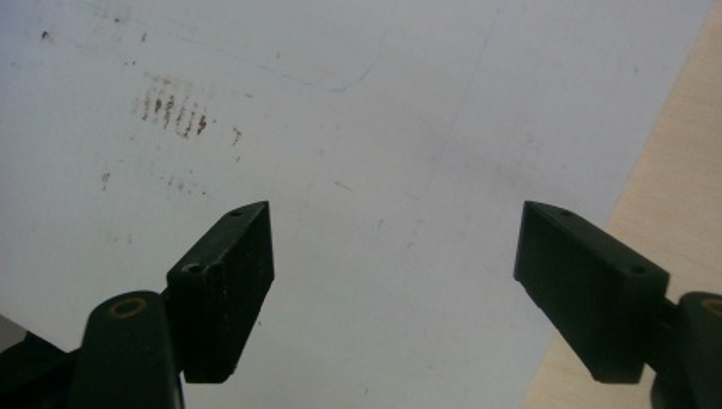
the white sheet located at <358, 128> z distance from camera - 28 centimeters
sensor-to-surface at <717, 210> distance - 25 centimeters
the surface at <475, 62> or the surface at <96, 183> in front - The surface at <475, 62>
